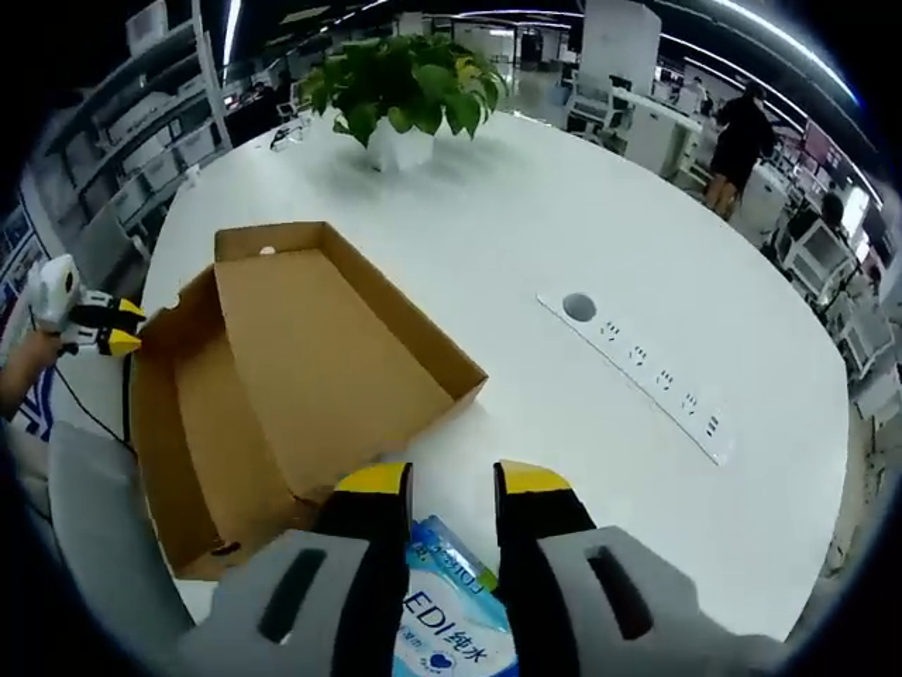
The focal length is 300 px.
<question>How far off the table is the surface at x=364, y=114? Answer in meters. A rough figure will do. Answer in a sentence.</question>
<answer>Measured up from the table, the surface at x=364, y=114 is at 0.15m.</answer>
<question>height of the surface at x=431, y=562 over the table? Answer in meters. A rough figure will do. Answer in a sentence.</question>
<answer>Relative to the table, the height of the surface at x=431, y=562 is 0.04m.</answer>
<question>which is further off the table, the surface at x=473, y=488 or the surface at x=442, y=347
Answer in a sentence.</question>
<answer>The one that's higher is the surface at x=442, y=347.</answer>
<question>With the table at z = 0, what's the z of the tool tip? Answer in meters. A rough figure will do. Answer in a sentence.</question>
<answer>The fingertips are 0.11m off the table.</answer>
